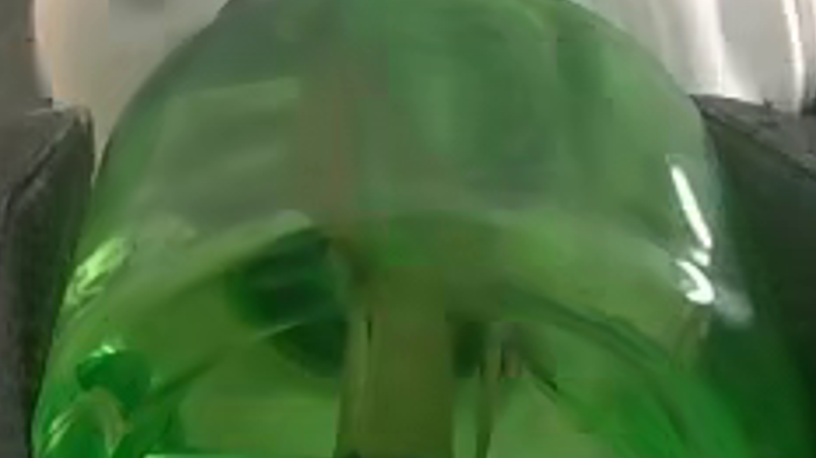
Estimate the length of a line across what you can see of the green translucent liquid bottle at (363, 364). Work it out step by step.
Real size ~ 3.9 cm
Edge pixels: (36, 426), (745, 292)
Size in pixels = sqrt((745 - 36)**2 + (426 - 292)**2) = 722 px
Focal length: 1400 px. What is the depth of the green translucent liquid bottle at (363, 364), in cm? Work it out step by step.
Distance = focal length * real size / size in pixels = 1400 * 3.9 / 722 = 7.6 cm
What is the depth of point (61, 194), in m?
0.088
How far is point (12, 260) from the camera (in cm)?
7.8
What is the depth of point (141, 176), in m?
0.084
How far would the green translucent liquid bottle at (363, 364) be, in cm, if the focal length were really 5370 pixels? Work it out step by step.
Distance = focal length * real size / size in pixels = 5370 * 3.9 / 722 = 29.0 cm
